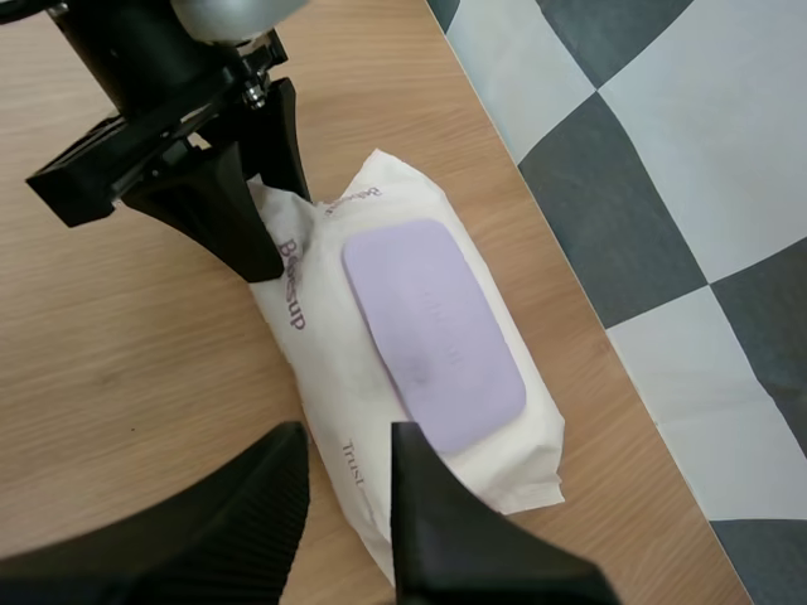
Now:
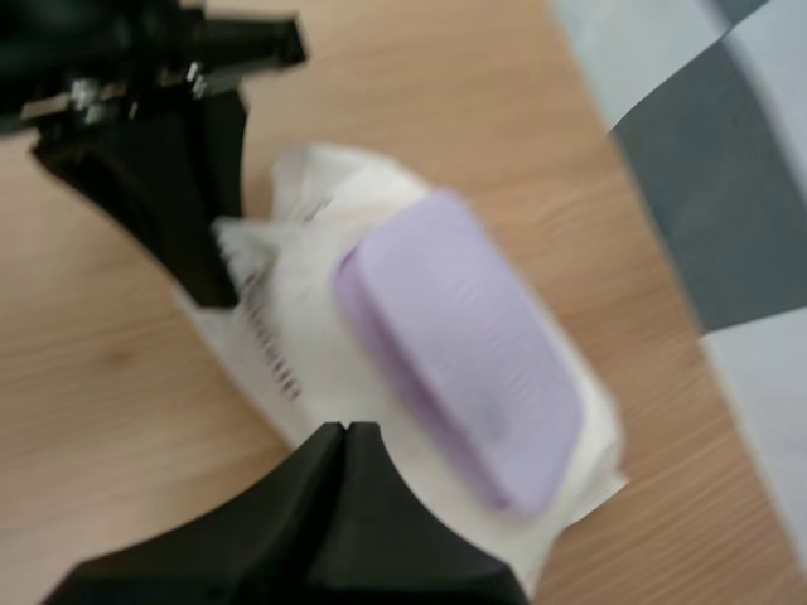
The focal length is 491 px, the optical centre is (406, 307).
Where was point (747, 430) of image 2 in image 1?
[648, 402]
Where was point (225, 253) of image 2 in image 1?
moved
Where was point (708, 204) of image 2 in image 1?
[598, 221]
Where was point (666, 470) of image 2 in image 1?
[590, 441]
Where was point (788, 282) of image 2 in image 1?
[663, 278]
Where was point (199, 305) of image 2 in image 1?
moved
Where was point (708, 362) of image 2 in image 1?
[613, 350]
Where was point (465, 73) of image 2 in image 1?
[395, 121]
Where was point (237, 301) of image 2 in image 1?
moved
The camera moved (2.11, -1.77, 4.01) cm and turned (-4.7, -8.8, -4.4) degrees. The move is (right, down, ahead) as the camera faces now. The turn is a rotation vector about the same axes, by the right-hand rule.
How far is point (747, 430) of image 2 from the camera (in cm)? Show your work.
In image 1: (648, 402)
Lens distortion: small
Without the rotation = (648, 402) rotated by (4.7, 8.8, 4.4) degrees = (738, 390)
Parallax in y = 390 - 430 = -40 px
Pixels from centre = 390 - 307 = 83 px
Depth = (focal length * move down - pixels from centre * move ahead) / parallax = (491 * (-1.77) - 83 * 4.01) / (-40) = (-869.07 - 332.83) / (-40) = -1201.9 / (-40) = 30.0 cm
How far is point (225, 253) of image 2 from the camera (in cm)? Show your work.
In image 1: it moved, so can't triangulate
Estimated depth ~ 17.3 cm
